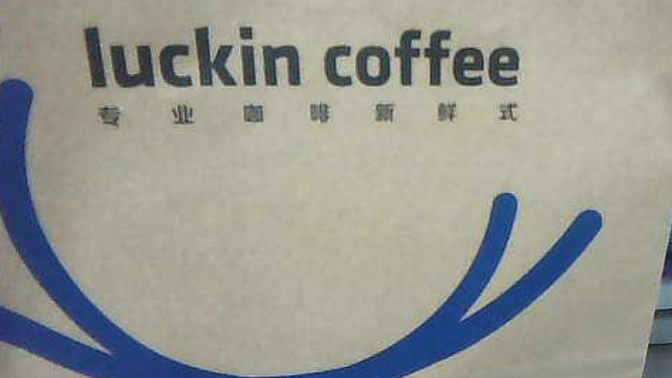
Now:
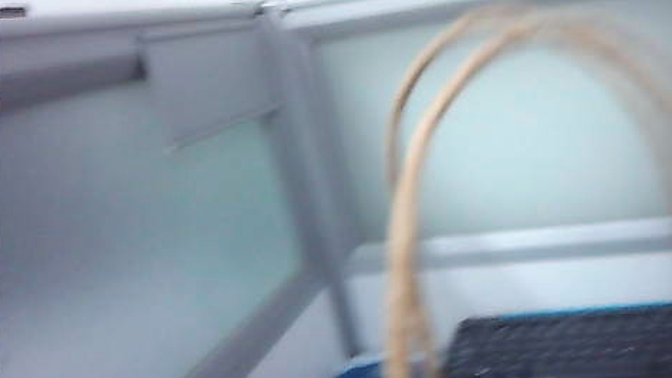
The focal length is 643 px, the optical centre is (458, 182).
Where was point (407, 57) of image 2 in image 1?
out of view
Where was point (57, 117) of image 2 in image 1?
out of view
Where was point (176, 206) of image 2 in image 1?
out of view
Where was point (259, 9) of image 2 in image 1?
out of view
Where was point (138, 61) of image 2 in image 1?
out of view
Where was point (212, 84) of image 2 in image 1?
out of view
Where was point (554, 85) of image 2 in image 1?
out of view
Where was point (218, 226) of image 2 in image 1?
out of view
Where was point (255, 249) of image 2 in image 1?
out of view
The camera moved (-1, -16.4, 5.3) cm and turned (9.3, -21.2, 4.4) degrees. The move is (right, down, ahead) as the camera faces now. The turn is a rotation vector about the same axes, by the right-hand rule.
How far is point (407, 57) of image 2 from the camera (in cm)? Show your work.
Match in image 1: out of view, so can't triangulate
Depth ≈ 69.2 cm
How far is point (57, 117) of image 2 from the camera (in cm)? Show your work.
Match in image 1: out of view, so can't triangulate
Depth ≈ 40.4 cm
